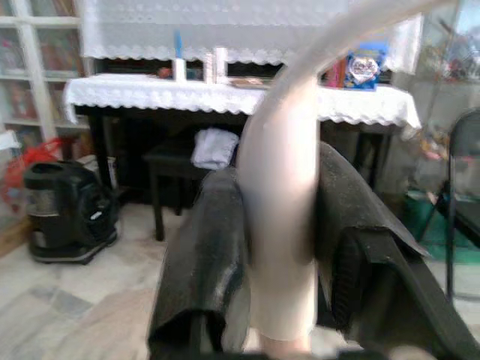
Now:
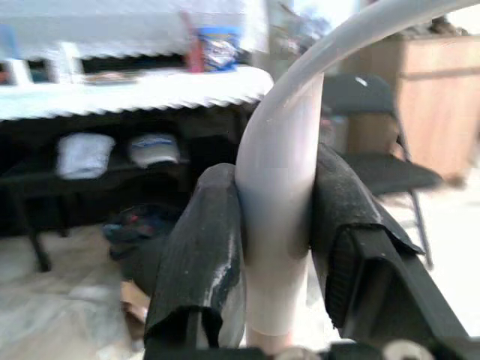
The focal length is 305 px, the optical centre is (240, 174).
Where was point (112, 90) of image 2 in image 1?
[249, 94]
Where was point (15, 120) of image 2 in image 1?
[167, 109]
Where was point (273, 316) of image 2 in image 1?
moved
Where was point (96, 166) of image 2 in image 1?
[221, 160]
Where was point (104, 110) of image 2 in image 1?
[238, 111]
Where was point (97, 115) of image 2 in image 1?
[231, 115]
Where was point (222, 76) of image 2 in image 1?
[357, 94]
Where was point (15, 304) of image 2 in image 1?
[134, 261]
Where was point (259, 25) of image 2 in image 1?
[412, 43]
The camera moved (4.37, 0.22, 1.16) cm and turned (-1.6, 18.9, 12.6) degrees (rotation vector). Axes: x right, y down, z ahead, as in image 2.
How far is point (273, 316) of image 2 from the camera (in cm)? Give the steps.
In image 1: it moved, so can't triangulate
Depth ≈ 9.5 cm
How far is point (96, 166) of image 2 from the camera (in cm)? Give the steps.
In image 1: (221, 160)
Lens distortion: small
Corrected for the turn = (221, 160) rotated by (1.6, -18.9, -12.6) degrees = (111, 167)
Parallax in x = 111 − 96 = 15 px
Pixels from centre = 111 − 240 = -129 px
Depth = (focal length × move right − pixels from centre × move ahead) / parallax = (305 × 4.37 − (-129) × 1.16) / 15 = (1332.85 − (-149.64)) / 15 = 1482.49 / 15 = 98.8 cm
